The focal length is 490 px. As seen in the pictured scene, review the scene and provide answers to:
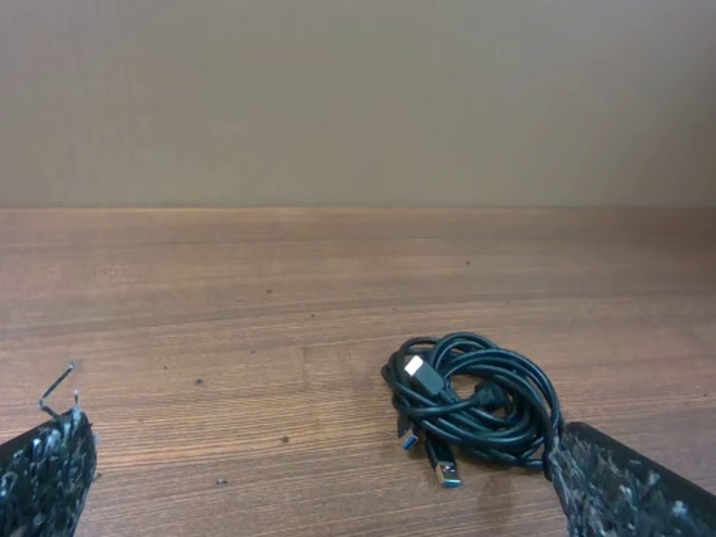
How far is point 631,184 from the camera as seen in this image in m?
0.749

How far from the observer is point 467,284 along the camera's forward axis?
50.8 centimetres

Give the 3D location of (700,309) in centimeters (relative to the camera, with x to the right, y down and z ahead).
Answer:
(35.6, 4.3, 51.9)

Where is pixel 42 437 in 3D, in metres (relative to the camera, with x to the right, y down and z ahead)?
(-0.052, 0.028, 0.076)

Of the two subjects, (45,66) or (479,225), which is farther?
(479,225)

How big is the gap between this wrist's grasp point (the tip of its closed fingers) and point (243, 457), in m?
0.223

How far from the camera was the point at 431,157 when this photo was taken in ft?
2.121

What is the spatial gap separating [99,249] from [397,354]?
0.326 m

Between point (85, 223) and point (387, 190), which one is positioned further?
point (387, 190)

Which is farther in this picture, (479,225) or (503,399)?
(479,225)

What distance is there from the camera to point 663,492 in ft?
0.228

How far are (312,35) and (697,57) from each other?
52.1cm

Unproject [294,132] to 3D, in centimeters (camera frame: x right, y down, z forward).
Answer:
(-7.8, -16.6, 58.6)

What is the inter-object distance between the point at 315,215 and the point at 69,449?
1.771 ft

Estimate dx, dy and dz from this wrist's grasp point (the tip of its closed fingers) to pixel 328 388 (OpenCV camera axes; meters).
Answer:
(-0.015, 0.054, 0.258)

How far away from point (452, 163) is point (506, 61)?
0.137 m

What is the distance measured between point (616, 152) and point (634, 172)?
0.052 metres

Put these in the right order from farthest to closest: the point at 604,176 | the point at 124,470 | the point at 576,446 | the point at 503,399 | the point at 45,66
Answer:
the point at 604,176
the point at 45,66
the point at 503,399
the point at 124,470
the point at 576,446

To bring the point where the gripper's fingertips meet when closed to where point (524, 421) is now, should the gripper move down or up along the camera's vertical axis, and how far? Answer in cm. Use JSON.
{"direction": "down", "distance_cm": 6.6}

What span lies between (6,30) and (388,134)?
42.5 cm

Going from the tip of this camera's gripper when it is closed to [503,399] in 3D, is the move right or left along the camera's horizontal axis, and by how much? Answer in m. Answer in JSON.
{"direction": "right", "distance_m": 0.108}

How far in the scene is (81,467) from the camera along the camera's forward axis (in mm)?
88

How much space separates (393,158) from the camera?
0.634m

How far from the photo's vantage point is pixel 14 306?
1.272ft

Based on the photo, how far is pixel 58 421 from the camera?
0.272ft

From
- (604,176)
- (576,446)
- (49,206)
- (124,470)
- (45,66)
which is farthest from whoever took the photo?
(604,176)

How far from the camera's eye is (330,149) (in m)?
0.608
